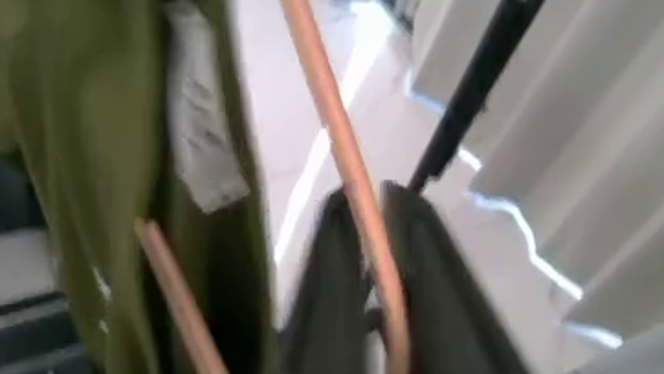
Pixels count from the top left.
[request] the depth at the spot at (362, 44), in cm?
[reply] 192.3 cm
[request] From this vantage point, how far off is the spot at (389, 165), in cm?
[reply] 157.9 cm
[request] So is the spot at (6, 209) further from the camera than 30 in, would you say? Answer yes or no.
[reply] no
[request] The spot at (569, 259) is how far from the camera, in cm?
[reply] 142.7 cm
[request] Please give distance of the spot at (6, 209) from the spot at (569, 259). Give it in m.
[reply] 1.313 m
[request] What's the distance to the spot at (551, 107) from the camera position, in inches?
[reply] 54.7 in
